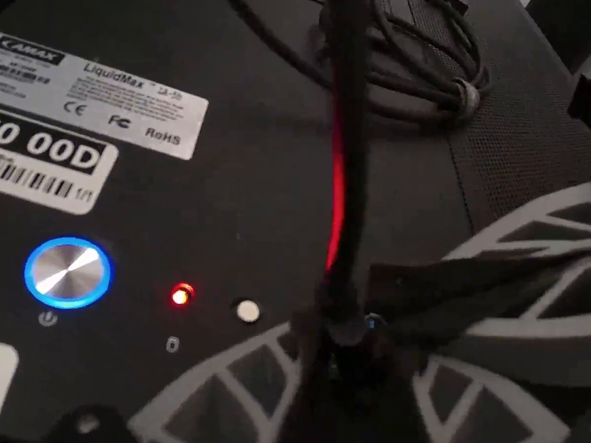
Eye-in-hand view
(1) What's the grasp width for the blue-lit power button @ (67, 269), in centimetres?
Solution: roughly 1.8 centimetres
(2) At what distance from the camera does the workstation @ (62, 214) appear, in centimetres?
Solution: The camera is 10.6 centimetres from the workstation @ (62, 214).
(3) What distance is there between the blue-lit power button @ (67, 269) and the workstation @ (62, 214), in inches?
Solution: Looks like 0.6 inches.
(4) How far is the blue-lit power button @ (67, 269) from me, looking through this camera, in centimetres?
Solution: The blue-lit power button @ (67, 269) sits about 9.9 centimetres away.
